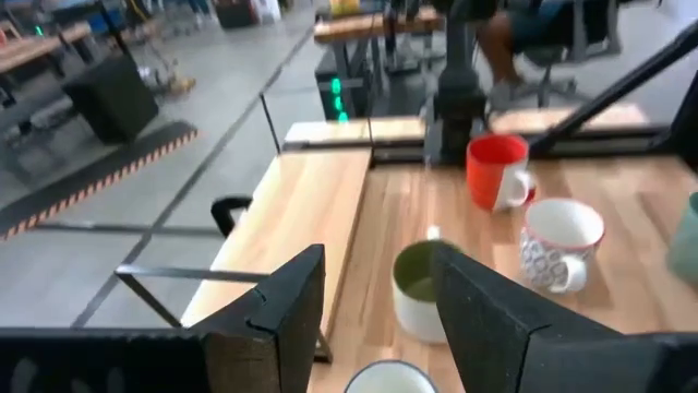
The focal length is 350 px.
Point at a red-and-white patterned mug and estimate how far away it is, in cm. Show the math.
Location: (563, 223)
Edge pixels: (542, 286), (572, 200)
Size in the image = √((572 - 542)² + (286 - 200)²) = 91 px
Actual size ≈ 11.0 cm
Distance from the camera = focal length × actual size / size in the image = 350 × 11.0 / 91 = 42.3 cm
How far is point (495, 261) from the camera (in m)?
0.503
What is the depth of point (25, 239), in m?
2.166
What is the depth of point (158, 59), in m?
3.810
